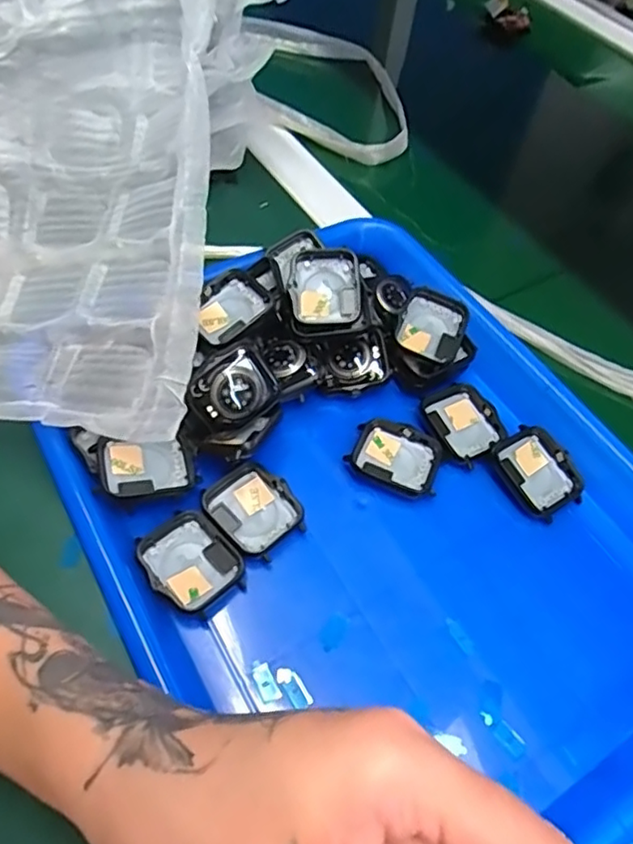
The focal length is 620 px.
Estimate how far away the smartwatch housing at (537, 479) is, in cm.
32.1
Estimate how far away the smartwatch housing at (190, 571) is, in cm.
28.5
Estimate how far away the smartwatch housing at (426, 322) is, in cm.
35.3
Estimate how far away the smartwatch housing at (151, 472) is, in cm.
29.3
